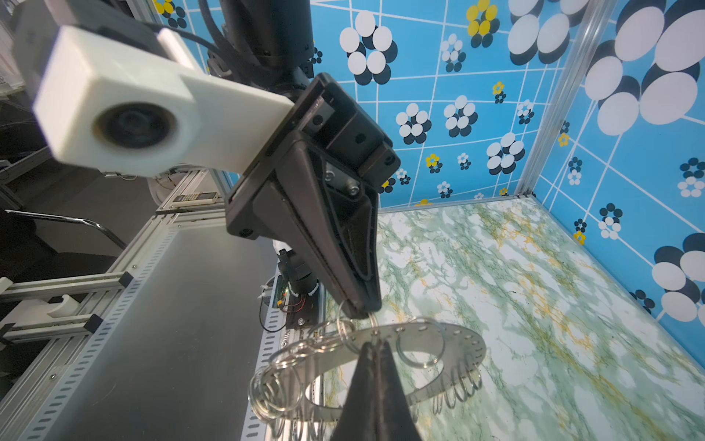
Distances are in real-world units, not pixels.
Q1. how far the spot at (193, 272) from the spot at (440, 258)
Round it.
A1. Around 66 cm, point to point.

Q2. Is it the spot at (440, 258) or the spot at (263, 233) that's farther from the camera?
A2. The spot at (440, 258) sits farther back.

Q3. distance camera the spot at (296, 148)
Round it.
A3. The depth is 12 cm.

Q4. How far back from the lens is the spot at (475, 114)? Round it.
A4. 73 cm from the camera.

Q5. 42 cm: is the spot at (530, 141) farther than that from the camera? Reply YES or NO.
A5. YES

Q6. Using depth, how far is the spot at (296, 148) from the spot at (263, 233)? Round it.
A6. It's about 6 cm.

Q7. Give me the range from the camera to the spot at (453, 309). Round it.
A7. That's 57 cm.

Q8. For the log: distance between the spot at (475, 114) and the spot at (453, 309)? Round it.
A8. Roughly 52 cm.

